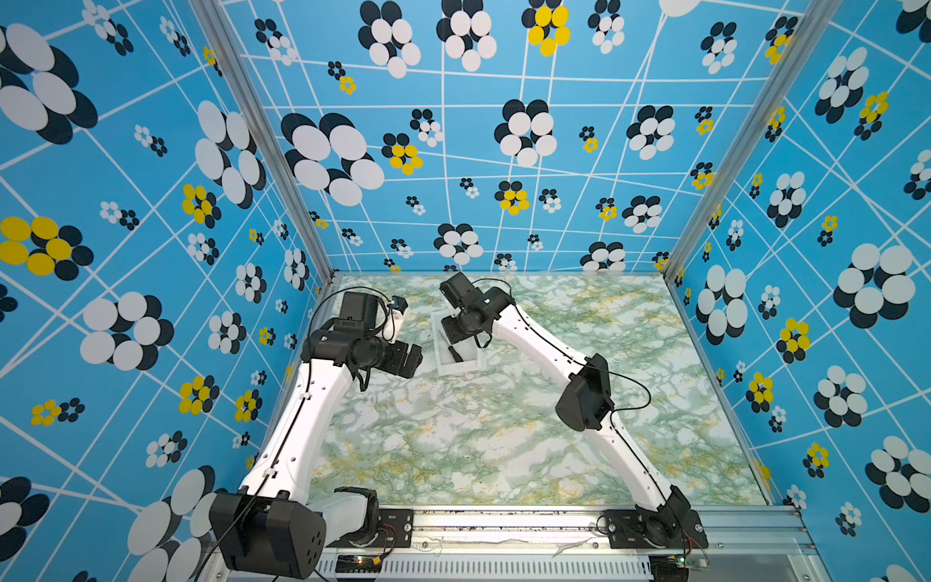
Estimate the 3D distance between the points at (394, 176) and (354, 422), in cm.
66.6
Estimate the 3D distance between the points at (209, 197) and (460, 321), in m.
0.578
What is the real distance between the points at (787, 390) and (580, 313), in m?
0.517
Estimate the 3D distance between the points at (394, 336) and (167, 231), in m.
0.442
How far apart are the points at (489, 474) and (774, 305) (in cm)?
77.0
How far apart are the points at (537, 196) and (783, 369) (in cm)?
73.5
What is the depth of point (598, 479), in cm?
81.6
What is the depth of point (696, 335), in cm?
111.3
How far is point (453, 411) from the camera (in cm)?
91.7
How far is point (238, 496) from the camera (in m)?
0.390
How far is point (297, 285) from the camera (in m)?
1.093
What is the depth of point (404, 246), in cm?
118.9
